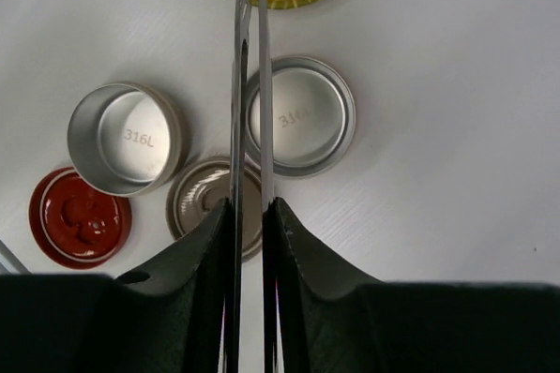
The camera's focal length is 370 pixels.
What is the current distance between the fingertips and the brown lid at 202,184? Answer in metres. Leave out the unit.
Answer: 0.251
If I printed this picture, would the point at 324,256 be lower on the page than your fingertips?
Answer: yes
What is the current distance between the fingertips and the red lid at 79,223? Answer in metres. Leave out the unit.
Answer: 0.344
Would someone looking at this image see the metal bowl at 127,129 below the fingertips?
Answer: no
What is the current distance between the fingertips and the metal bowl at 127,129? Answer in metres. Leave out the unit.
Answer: 0.294
